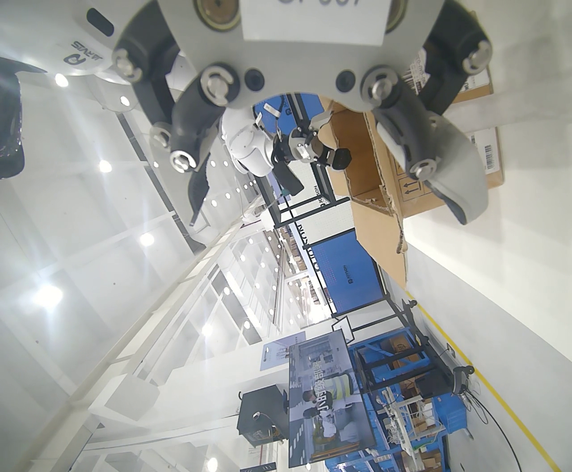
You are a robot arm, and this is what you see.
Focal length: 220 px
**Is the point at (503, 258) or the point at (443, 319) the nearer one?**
point at (503, 258)

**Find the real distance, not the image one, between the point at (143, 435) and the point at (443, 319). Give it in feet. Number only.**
16.3

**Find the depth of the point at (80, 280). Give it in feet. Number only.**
12.5

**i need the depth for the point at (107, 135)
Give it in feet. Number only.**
14.6

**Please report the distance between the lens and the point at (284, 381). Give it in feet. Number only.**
10.7

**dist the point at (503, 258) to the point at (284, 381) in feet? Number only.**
12.2

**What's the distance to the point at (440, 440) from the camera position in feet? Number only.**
11.0

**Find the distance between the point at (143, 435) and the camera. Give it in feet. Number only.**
10.8

